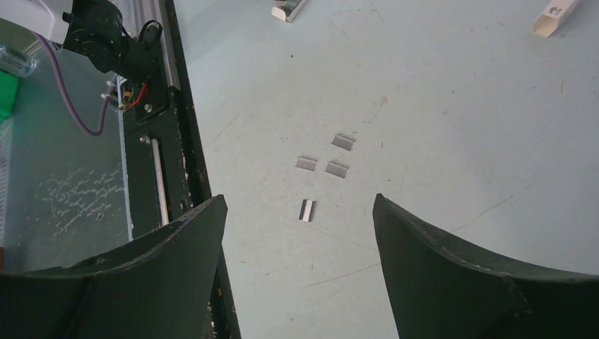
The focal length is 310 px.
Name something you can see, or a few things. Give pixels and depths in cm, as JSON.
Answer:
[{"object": "black base rail", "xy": [180, 141], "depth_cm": 48.4}]

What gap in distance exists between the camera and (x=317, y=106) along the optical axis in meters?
0.41

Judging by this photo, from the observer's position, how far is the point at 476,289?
6.3 cm

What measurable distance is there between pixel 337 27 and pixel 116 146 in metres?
0.43

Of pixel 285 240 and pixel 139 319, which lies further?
pixel 285 240

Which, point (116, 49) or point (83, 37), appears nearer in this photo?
point (83, 37)

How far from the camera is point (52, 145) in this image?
0.62 meters

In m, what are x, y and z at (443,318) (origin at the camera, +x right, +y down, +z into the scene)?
(0.036, 0.038, 0.077)

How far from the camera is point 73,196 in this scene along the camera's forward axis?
55.1 centimetres

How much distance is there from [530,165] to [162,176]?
19.01 inches

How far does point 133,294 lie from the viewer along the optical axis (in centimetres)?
6.7

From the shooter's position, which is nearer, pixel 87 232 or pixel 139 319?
pixel 139 319

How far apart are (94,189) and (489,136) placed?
607 mm

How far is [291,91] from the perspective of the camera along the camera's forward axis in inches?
16.82

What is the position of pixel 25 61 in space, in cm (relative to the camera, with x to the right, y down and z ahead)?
(-68.2, -26.8, 74.5)

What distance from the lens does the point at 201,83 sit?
0.50 m

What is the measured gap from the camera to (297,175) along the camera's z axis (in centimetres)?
39.1

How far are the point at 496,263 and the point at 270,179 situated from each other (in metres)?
0.34
